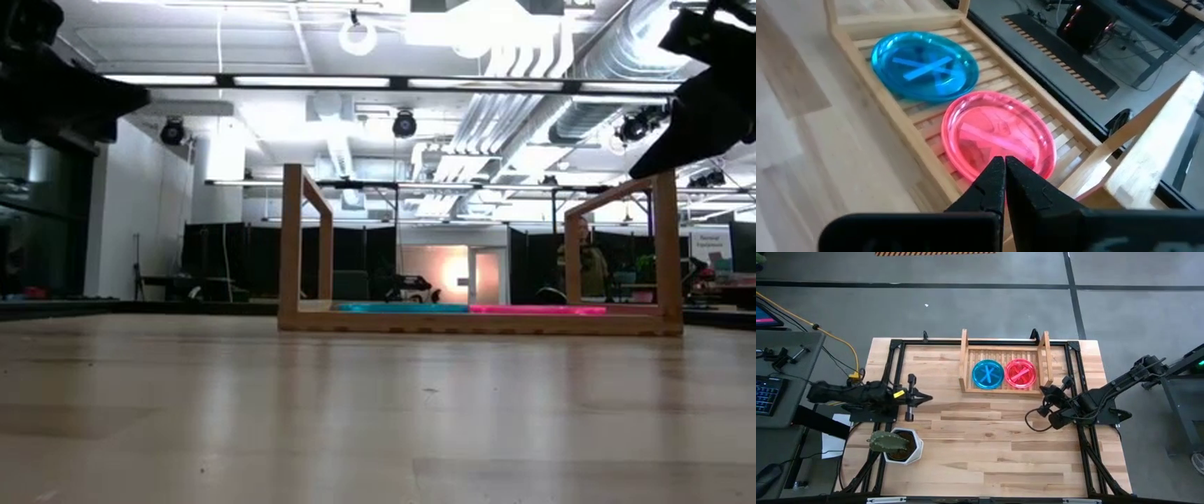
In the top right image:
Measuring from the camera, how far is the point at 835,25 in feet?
1.083

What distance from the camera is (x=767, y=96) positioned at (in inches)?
9.93

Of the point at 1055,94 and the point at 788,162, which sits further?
the point at 1055,94

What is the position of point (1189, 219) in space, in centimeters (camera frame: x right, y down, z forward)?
(3.2, 1.4, 3.5)

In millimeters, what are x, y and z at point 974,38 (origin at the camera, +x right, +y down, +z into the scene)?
(-19, -177, 461)

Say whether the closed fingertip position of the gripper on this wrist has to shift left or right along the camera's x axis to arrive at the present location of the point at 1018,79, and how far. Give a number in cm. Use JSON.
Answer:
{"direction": "right", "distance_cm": 5.2}

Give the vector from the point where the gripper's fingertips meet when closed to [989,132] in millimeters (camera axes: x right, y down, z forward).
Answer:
(-3, -10, 201)

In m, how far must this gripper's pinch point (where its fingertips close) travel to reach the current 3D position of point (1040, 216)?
0.052

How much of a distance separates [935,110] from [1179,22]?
3.208 m

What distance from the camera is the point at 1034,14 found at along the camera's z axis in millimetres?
3024

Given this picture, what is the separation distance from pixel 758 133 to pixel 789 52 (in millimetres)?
134

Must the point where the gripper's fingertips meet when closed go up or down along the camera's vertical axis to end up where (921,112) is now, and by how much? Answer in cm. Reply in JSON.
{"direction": "up", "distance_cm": 3.8}

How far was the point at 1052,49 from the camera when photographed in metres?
2.554

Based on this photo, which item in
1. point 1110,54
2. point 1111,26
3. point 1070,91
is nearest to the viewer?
point 1070,91

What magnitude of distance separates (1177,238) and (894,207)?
0.233 m

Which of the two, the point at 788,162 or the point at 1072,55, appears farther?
the point at 1072,55

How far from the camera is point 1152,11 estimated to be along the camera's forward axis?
2.574 meters

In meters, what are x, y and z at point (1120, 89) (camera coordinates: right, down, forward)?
(1.494, -0.409, 2.491)

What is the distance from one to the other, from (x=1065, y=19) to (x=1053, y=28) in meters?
0.189

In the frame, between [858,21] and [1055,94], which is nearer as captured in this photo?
[858,21]

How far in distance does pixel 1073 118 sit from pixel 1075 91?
1.925 meters

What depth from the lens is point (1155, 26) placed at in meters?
2.595

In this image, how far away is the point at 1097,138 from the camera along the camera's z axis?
39.1cm

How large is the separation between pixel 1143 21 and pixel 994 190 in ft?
10.598

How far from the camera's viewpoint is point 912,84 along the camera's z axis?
0.326 meters

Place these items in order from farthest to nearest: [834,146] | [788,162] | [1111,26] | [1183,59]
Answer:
1. [1183,59]
2. [1111,26]
3. [834,146]
4. [788,162]

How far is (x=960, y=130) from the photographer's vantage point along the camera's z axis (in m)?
0.297
